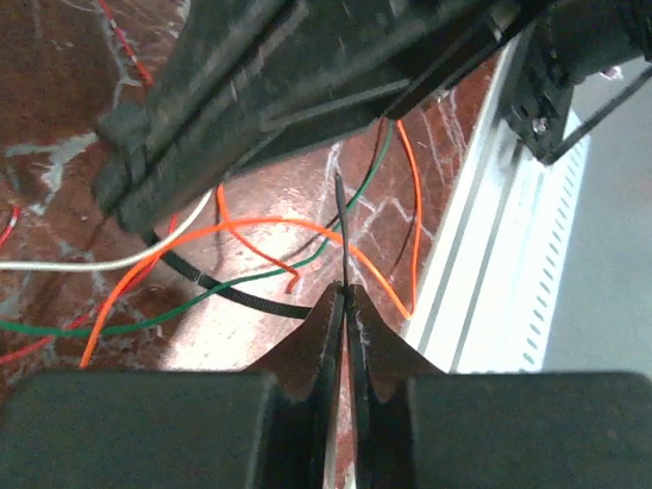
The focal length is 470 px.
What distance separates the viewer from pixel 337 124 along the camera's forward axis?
131 millimetres

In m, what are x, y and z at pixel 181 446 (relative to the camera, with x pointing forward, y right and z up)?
(0.031, -0.010, -0.013)

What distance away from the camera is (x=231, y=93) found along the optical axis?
8.8cm

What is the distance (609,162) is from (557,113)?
112 mm

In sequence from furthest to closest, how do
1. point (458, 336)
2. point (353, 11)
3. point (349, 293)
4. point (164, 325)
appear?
point (458, 336) → point (164, 325) → point (349, 293) → point (353, 11)

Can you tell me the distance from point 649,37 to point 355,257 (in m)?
0.243

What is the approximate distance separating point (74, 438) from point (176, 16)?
19.7cm

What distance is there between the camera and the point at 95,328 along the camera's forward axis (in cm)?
16.4

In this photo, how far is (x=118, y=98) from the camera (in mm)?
175

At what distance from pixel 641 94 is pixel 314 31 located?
0.533 metres

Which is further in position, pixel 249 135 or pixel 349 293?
pixel 349 293

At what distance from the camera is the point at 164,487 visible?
3.0 cm

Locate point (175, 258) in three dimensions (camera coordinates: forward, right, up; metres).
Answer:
(0.182, -0.058, -0.005)

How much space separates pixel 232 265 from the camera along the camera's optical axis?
19.6cm

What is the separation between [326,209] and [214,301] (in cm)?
7.0

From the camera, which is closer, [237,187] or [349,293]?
[349,293]

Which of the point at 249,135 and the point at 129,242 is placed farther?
the point at 129,242

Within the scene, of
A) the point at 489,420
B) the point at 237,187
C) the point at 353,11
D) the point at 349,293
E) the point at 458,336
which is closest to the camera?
the point at 489,420

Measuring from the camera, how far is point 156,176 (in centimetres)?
9.6

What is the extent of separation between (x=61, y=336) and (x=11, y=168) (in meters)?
0.057

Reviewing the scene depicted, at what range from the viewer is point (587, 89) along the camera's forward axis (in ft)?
1.306

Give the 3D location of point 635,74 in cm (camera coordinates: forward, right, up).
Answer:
(46.9, 32.8, 18.0)

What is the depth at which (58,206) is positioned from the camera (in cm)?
16.1
